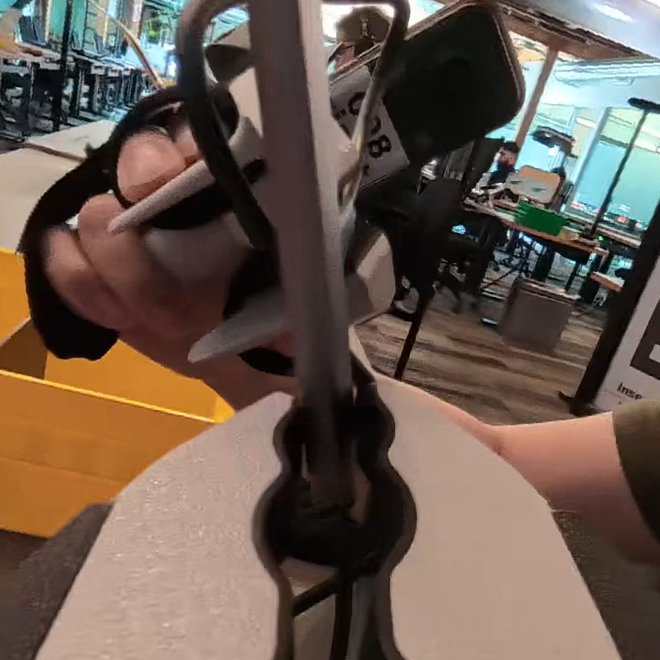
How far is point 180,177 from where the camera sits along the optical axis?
165 mm

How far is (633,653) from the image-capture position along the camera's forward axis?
6.8 cm

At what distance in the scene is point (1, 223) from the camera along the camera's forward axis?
1.075 meters

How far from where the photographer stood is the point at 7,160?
5.213 feet

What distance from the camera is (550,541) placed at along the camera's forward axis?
0.085 meters

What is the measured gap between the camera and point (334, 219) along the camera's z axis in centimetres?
11.2

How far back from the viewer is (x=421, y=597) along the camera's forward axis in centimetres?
7.6

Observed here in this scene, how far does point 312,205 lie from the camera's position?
108 mm
